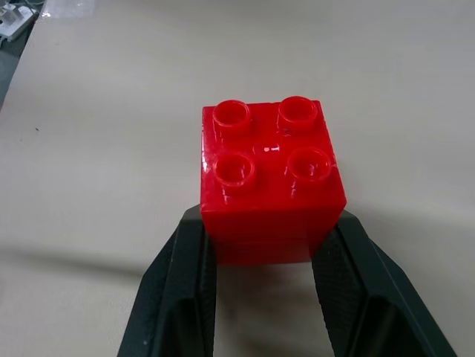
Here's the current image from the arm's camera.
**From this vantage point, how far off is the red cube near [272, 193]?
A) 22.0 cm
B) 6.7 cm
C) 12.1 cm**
B) 6.7 cm

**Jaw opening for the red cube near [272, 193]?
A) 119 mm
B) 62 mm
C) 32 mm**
C) 32 mm

